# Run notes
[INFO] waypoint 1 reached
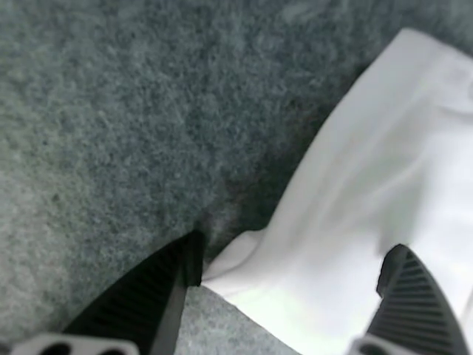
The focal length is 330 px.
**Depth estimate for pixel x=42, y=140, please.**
0.105 m.

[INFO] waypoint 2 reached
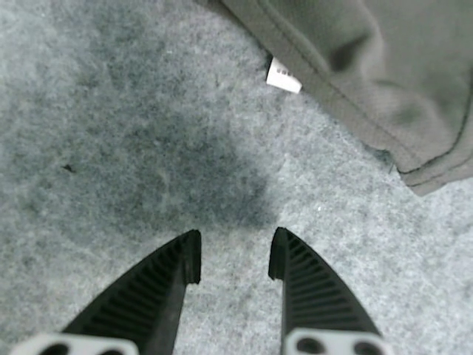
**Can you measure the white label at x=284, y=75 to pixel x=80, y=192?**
0.094 m.

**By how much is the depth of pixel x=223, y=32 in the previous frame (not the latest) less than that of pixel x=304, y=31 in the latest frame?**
0.036 m.

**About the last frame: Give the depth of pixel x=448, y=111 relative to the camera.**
0.139 m.

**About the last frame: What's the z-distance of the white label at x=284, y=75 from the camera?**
0.137 m.

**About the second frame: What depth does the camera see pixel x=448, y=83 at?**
0.140 m.

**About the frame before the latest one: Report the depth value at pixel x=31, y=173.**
0.108 m.

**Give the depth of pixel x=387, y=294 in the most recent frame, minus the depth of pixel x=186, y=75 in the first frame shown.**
0.036 m.

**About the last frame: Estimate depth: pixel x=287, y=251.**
0.110 m.

